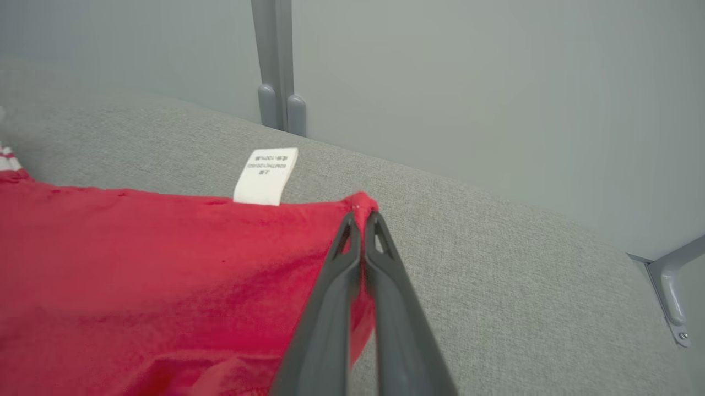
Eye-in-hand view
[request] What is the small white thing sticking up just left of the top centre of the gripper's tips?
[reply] A fabric tag with printed text
[request] Range to the spot at pixel (635, 56)? In mm, please. Just the number.
[reply] 365
[request] distance camera the grey post at pixel (278, 66)
In mm, please. Just the number.
[reply] 540
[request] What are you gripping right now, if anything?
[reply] The corner of a red cloth
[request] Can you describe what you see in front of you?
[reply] A piece of red fabric with a white tag lies on a speckled grey surface, and my gripper's jaws are closed at its corner. Behind it are pale grey panels with grey metal supports.
